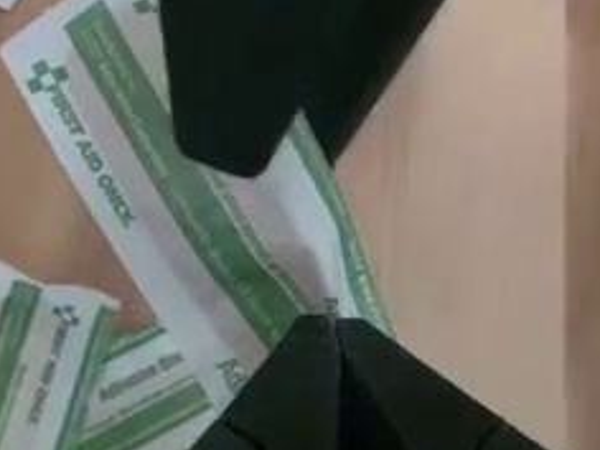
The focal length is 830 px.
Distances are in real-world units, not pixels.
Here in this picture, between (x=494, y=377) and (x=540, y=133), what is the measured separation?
7.1 cm

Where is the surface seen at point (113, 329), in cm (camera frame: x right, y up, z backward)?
(-4.3, -2.4, -18.6)

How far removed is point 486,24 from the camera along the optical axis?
240 millimetres

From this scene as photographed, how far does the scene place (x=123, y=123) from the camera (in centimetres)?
11.5

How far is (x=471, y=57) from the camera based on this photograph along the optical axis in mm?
235

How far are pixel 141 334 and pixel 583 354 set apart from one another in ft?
0.373

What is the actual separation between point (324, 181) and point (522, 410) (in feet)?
0.398

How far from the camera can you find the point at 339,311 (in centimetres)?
11.1

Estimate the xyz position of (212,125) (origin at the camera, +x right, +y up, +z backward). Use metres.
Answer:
(-0.010, 0.012, -0.096)

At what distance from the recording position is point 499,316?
0.214 m

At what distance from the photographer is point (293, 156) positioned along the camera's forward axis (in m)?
0.110

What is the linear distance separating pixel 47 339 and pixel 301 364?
4.22 inches

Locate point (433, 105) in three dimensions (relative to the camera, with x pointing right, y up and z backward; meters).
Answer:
(0.036, 0.033, -0.227)

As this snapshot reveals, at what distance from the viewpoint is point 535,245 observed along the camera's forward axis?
22.3cm

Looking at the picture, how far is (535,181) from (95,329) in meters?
0.124

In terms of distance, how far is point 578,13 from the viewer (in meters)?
0.250

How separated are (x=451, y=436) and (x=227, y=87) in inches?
1.79

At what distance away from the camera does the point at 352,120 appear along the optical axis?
0.390 feet
